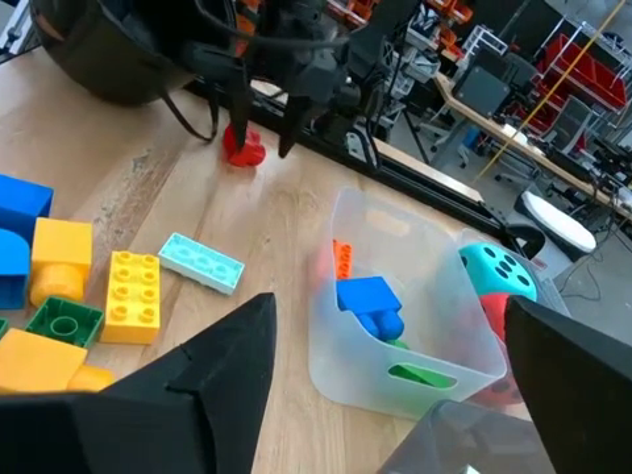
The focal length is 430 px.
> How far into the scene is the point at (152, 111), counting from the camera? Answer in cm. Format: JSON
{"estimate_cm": 50.8}
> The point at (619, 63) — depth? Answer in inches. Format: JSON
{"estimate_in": 180.4}
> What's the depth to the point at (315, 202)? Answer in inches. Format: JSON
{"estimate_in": 21.0}
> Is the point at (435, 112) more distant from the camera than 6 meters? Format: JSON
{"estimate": false}
